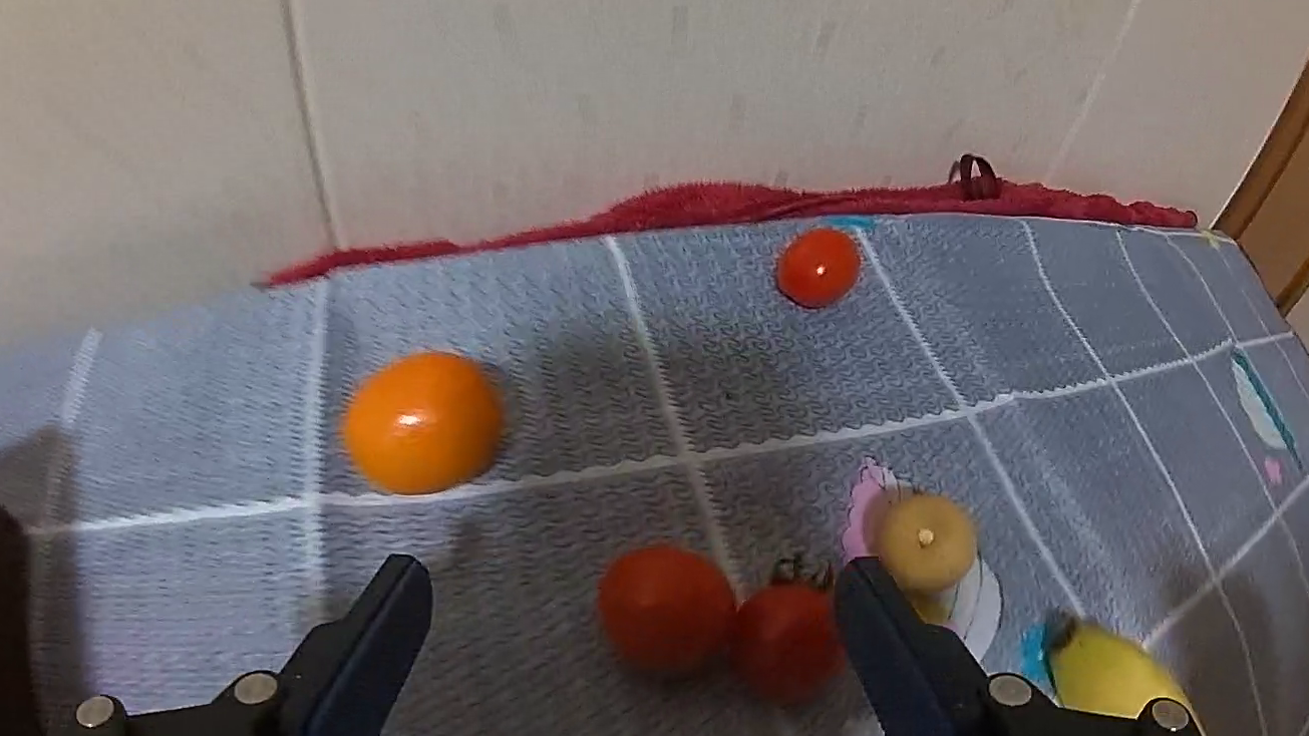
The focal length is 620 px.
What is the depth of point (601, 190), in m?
0.248
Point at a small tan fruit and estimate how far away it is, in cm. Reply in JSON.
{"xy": [924, 541], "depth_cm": 14.0}
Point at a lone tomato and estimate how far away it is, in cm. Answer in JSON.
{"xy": [819, 268], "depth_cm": 20.3}
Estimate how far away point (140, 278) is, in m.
0.201
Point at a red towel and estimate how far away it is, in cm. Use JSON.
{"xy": [738, 211], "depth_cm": 25.3}
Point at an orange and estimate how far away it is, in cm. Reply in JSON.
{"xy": [422, 421], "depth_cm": 13.7}
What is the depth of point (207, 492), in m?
0.142
